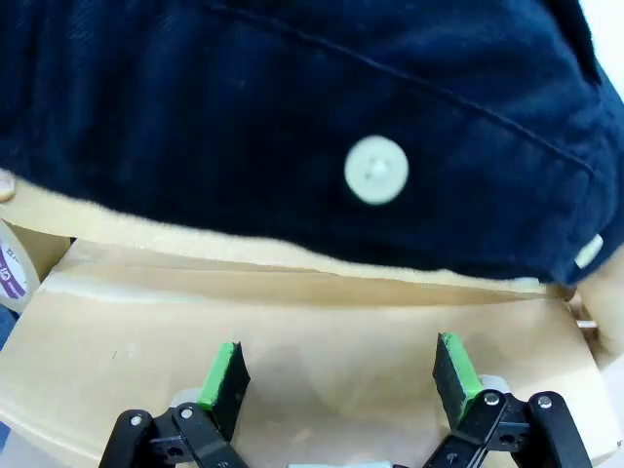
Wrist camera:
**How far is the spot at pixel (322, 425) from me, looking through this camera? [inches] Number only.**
7

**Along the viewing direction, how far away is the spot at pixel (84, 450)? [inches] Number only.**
7

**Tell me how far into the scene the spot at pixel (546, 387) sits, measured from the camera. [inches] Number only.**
7

